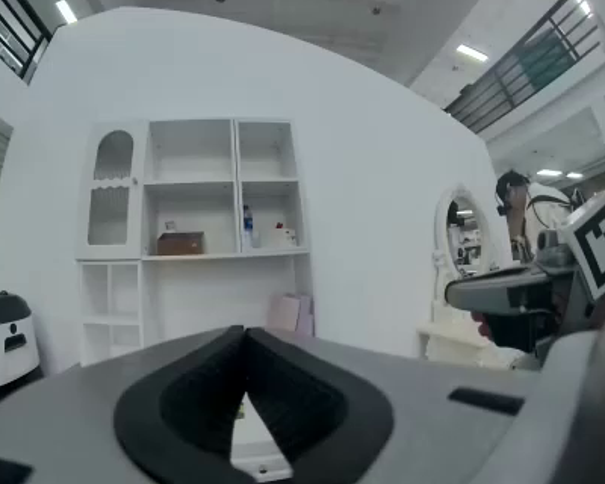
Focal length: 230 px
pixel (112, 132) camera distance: 74.2 centimeters
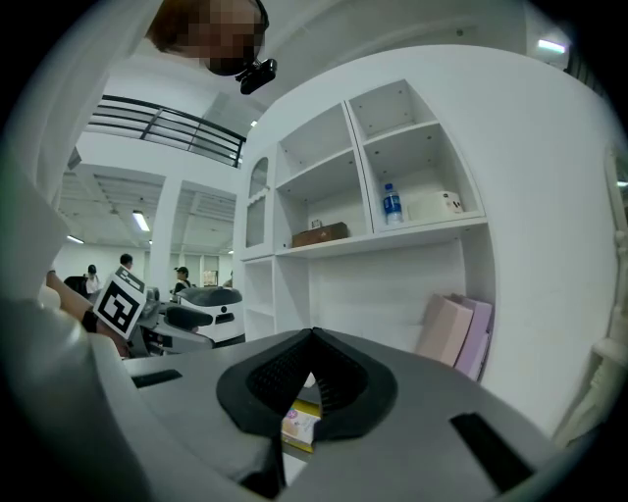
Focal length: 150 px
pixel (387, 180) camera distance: 58.9 centimeters
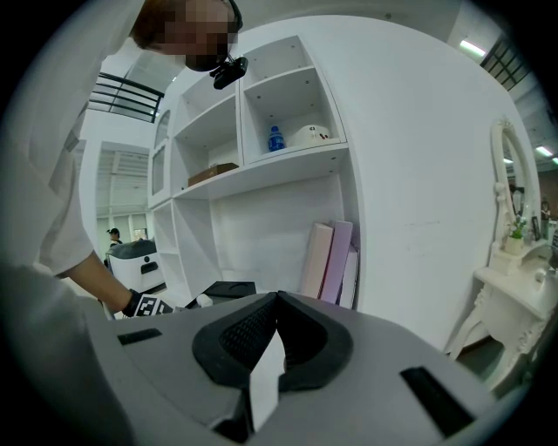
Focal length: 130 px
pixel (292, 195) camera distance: 59.9 centimeters
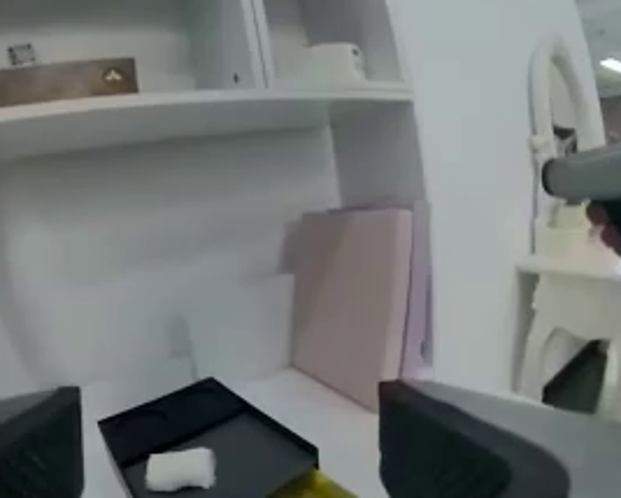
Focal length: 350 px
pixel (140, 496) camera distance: 32.6 centimeters
